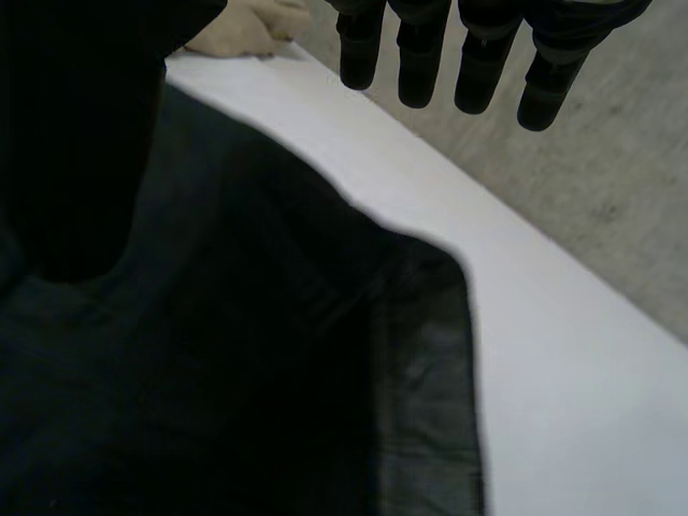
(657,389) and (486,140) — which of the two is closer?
(657,389)

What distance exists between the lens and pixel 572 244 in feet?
1.865

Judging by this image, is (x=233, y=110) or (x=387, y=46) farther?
(x=387, y=46)

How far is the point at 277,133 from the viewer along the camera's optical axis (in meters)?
0.441

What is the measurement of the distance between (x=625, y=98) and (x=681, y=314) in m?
0.274

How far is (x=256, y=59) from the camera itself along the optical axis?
0.574 metres

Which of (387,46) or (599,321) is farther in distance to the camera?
(387,46)

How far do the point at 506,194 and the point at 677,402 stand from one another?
12.34 inches

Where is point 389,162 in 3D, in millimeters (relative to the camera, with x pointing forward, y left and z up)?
(523, -61, 113)

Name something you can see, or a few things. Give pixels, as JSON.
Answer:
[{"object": "dark navy garment", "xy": [268, 355]}]

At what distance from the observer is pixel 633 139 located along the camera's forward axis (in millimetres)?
500

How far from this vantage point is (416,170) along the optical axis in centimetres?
54.3

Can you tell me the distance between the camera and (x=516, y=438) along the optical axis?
31.0 cm

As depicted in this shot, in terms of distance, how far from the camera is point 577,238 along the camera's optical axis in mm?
564

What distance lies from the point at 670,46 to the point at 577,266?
0.264 metres

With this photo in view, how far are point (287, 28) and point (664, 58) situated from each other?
1.530 ft

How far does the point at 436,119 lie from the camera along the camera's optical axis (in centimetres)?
63.6

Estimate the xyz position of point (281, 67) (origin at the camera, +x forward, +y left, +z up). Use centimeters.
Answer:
(60.0, 8.4, 26.7)
